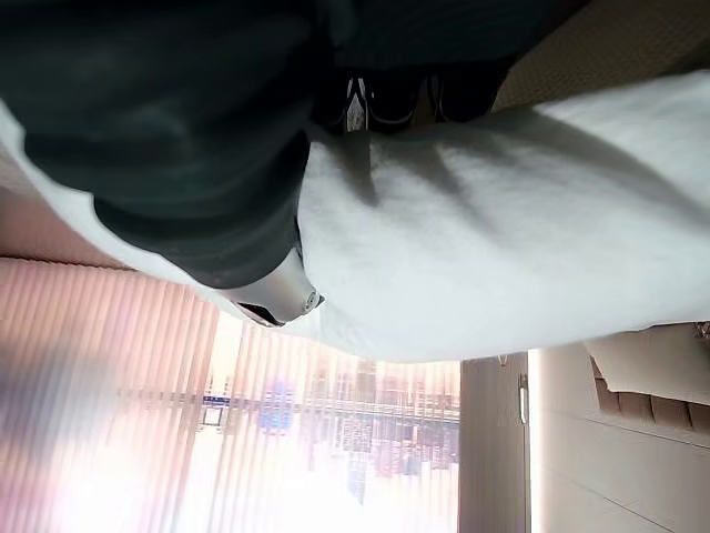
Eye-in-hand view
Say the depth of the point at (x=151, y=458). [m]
It's 1.646 m away.
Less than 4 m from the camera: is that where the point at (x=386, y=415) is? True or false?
true
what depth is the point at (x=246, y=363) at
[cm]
About 174.8 cm from the camera.
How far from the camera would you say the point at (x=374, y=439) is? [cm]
171.1 cm from the camera.
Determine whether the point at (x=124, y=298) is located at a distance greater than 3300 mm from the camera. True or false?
false
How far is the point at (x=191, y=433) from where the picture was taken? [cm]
It's roughly 167.4 cm from the lens.
